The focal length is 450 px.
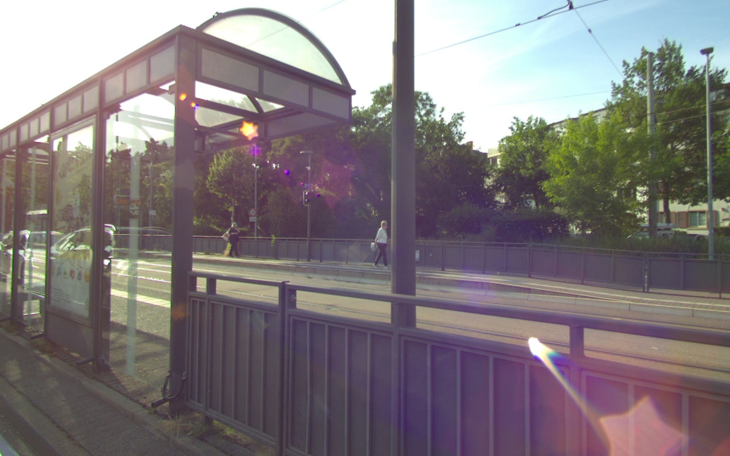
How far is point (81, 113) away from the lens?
13.6 ft

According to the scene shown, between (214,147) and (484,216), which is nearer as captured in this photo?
(214,147)

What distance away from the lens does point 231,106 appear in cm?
487

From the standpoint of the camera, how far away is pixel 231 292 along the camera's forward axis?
11.5 m

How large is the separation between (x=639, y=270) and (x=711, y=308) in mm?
3199

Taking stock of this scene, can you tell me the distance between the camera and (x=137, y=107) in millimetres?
3443

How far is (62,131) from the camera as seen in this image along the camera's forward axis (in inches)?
171

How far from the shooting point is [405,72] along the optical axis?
6.81 feet

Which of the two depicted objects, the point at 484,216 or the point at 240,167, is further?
the point at 484,216

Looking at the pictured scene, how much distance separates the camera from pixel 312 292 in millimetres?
11923

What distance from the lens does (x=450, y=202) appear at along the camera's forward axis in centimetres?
3006

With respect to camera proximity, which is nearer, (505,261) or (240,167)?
(505,261)

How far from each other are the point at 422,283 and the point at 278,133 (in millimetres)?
8089

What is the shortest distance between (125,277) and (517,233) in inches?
724

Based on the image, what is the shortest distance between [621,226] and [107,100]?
25.0 meters

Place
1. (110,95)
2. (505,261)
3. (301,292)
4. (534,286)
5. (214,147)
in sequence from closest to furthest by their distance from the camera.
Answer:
(110,95), (214,147), (534,286), (301,292), (505,261)

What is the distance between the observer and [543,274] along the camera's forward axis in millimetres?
13054

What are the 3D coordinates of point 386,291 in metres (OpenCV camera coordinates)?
(0.56, 1.66, 12.23)

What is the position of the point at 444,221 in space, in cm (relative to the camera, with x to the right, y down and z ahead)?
(488, -41, 2830)

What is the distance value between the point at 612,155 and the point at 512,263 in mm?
11588

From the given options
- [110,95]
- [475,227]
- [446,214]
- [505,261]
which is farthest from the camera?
[446,214]

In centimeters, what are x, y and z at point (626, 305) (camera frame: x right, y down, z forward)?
(519, 148, 924)

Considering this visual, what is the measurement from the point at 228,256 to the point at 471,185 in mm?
17904
